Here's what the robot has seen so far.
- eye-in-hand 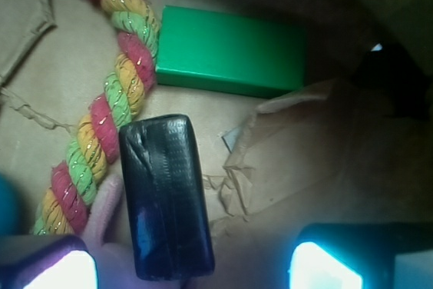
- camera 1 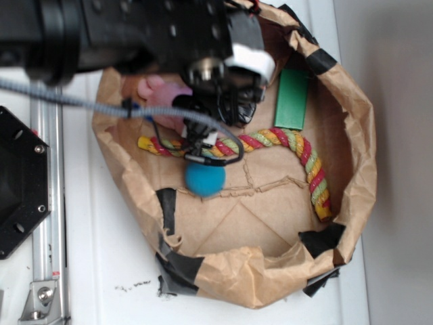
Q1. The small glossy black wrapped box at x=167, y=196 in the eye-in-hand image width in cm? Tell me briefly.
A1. The small glossy black wrapped box at x=167, y=196 in the eye-in-hand image: about 2cm.

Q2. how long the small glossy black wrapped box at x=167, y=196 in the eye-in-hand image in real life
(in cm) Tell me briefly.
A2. 5cm end to end.

